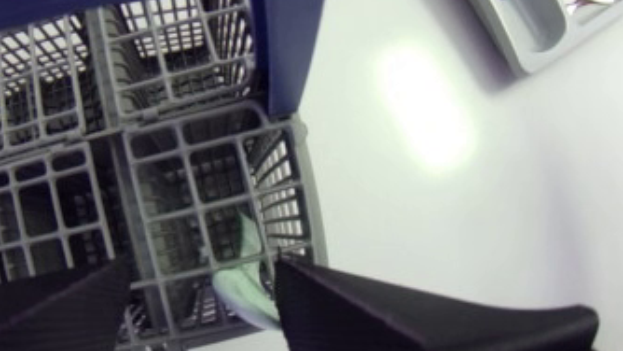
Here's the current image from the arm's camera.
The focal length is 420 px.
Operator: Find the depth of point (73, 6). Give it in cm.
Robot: 4.2 cm
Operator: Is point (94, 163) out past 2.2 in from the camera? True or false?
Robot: True
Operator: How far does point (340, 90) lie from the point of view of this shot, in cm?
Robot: 27.1 cm
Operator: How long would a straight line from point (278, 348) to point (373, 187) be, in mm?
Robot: 115 mm
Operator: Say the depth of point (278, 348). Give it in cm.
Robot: 24.3 cm
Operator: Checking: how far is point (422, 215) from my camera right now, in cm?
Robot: 27.3 cm
